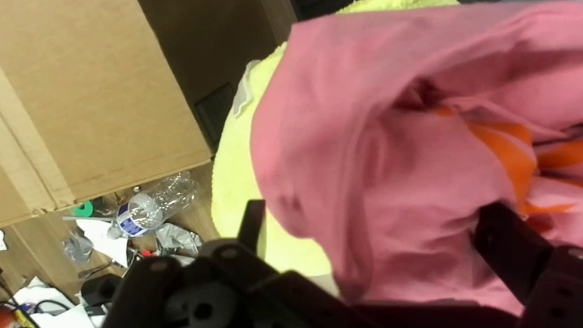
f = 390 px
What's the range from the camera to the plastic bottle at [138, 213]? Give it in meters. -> About 0.660 m.
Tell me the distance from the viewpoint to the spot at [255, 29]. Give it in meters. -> About 0.469 m.
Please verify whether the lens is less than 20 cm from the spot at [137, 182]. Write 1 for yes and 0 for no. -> 0
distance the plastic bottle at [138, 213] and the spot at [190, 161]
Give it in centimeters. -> About 38.4 cm.
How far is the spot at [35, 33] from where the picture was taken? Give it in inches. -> About 12.2 in.
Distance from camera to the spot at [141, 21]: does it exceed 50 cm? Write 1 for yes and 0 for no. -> 0
